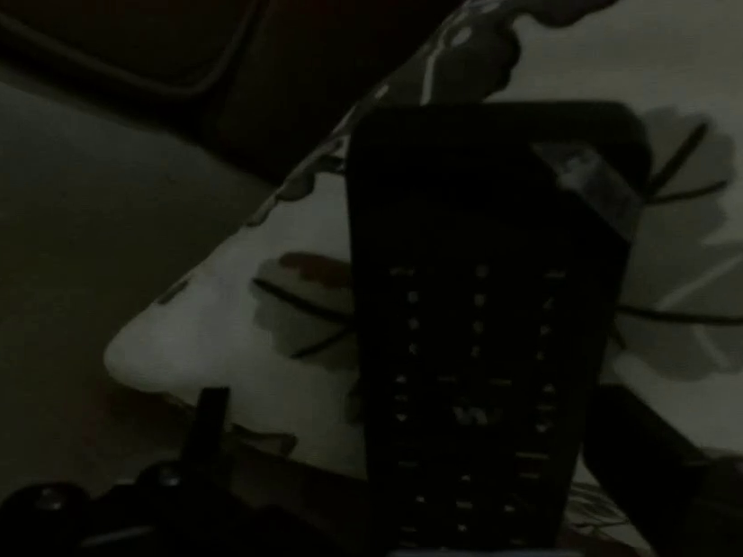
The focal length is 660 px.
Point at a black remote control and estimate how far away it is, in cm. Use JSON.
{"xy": [496, 185], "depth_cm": 12.4}
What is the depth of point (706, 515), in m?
0.098
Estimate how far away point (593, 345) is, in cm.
14.5
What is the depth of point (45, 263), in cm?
24.5
